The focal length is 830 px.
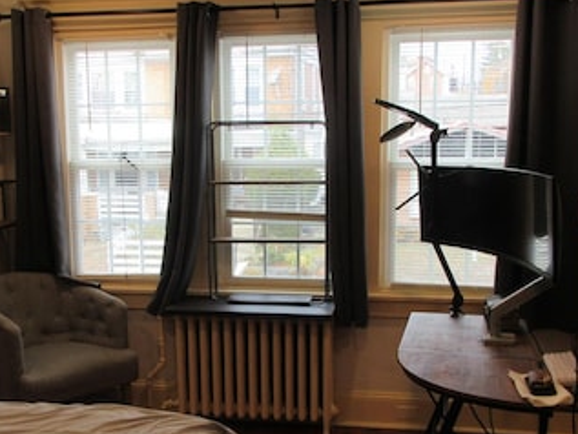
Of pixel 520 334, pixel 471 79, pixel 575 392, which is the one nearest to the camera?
pixel 575 392

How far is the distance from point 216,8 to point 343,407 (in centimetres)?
208

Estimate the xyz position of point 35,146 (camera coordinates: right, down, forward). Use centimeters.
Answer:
(-128, -35, 415)

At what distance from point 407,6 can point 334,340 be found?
1645 mm

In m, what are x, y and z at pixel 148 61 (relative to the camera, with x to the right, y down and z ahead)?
(-0.72, -0.79, 4.26)

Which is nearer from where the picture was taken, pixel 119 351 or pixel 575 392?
pixel 575 392

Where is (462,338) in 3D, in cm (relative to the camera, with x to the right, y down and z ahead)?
(65, 46, 315)

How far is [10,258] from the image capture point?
439 centimetres

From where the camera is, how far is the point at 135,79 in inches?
168

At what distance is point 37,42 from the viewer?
4.10m

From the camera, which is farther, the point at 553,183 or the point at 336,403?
the point at 336,403

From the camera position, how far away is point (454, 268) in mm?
4116

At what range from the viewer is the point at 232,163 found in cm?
423

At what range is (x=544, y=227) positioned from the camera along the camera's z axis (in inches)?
118

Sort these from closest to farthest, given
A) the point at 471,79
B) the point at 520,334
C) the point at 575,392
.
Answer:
the point at 575,392 → the point at 520,334 → the point at 471,79

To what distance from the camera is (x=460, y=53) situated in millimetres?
4006

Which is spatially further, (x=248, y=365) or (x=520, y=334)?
(x=248, y=365)

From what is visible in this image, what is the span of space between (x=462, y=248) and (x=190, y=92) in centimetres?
148

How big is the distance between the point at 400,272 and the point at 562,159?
36.6 inches

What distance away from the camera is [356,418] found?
419 cm

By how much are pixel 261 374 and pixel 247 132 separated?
4.00 ft

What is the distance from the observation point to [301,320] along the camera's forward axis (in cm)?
394

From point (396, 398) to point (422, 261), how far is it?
702 millimetres
